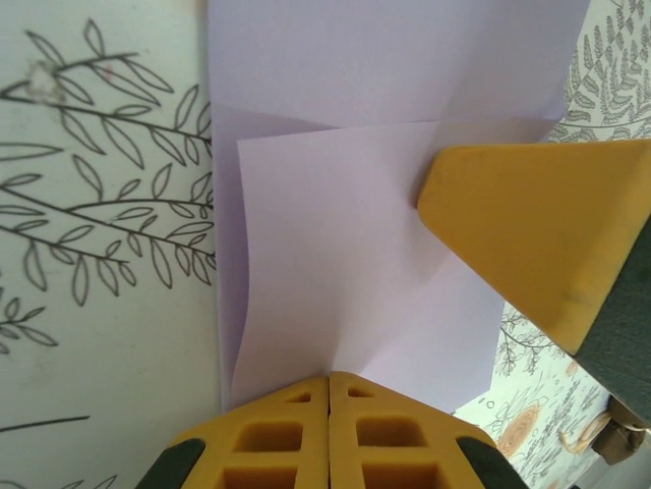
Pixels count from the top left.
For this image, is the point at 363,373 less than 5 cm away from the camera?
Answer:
no
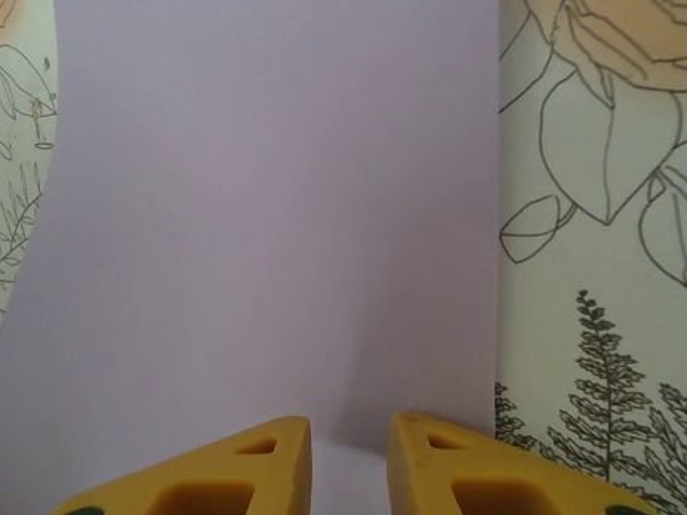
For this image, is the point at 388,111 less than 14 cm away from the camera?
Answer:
yes
